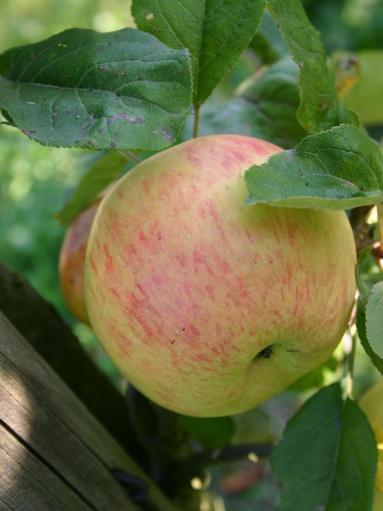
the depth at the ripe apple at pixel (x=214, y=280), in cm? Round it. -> 22cm
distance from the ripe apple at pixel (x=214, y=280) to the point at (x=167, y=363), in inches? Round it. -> 1in
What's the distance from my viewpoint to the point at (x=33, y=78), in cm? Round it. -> 24cm
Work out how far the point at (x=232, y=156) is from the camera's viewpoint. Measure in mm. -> 233mm
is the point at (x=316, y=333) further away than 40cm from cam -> no
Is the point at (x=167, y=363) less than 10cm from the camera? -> no
